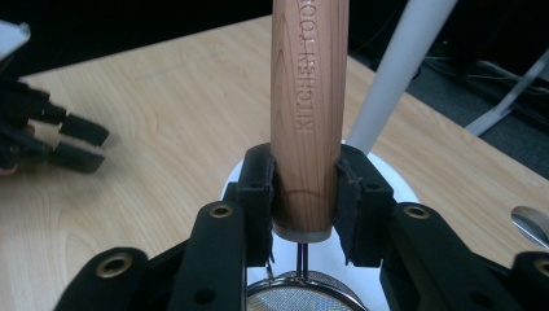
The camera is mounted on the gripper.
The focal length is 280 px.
Question: If I drew a straight line from the surface at (x=95, y=22) to the wooden handle at (x=308, y=97), how long would it be?
Answer: 50.1 inches.

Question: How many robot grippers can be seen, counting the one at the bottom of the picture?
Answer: There are two grippers.

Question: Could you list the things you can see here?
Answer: strainer, white plate, spoon, table, robot grippers, white poles, carpet

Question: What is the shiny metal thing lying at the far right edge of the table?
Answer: a spoon

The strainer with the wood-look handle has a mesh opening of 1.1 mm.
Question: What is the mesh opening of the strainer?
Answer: The strainer's mesh opening is 1.1 mm.

